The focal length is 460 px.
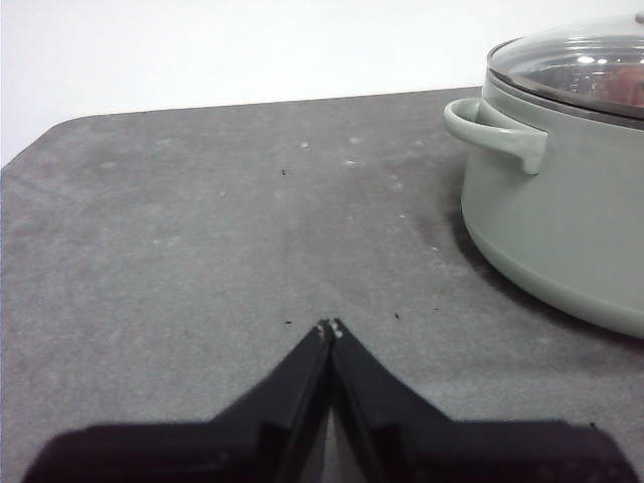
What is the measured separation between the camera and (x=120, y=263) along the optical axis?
14.74 inches

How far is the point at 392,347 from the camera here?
285mm

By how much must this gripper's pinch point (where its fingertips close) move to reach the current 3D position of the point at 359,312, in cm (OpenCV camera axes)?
(2.1, 2.1, 18.0)

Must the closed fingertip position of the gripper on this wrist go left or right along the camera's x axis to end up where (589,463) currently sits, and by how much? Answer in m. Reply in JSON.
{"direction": "right", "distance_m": 0.030}

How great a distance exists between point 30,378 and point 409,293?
247mm

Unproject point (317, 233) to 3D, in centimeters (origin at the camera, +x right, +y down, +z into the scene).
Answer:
(-1.0, -0.7, 39.9)

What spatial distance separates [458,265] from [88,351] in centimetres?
26.6

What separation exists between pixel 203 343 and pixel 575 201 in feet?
0.768

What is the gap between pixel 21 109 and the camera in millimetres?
696

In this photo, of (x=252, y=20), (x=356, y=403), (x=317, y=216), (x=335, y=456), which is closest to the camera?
(x=356, y=403)

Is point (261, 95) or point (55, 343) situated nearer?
point (55, 343)

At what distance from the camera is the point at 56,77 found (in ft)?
2.245

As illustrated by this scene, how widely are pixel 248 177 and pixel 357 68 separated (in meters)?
0.337

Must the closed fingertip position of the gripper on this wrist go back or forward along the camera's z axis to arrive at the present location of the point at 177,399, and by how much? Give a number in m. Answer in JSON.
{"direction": "forward", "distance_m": 0.126}

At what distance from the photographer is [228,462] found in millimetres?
52

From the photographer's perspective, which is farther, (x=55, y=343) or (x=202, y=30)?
(x=202, y=30)

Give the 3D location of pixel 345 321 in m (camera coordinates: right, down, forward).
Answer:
(0.011, 0.053, 0.306)

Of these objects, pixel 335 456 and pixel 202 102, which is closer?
pixel 335 456

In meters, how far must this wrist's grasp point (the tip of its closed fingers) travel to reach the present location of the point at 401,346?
0.164

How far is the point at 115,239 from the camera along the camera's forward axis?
40.4 centimetres

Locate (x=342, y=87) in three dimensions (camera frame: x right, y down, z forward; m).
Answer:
(0.021, -0.253, 0.745)

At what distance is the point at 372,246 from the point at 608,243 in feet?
0.582

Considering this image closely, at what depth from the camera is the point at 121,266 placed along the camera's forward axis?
1.215 ft

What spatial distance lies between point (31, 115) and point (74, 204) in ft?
1.140

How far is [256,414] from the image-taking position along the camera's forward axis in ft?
0.265

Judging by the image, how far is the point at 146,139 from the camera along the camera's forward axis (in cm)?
61.9

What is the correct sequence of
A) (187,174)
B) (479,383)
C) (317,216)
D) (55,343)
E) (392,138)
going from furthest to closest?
1. (392,138)
2. (187,174)
3. (317,216)
4. (55,343)
5. (479,383)
